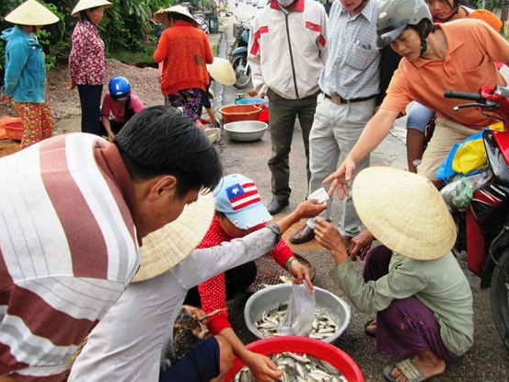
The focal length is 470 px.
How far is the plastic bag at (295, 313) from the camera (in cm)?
265.2
